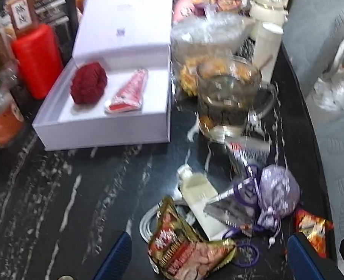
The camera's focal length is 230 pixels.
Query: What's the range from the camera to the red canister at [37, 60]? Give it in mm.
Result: About 411 mm
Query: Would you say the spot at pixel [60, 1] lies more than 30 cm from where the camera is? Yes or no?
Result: Yes
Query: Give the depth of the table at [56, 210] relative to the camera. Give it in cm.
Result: About 29.1 cm
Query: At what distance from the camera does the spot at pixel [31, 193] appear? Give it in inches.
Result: About 12.3 in
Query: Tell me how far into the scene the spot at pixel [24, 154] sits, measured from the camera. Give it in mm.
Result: About 368 mm
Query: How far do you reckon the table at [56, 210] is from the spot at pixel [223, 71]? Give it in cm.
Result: About 30.3 cm
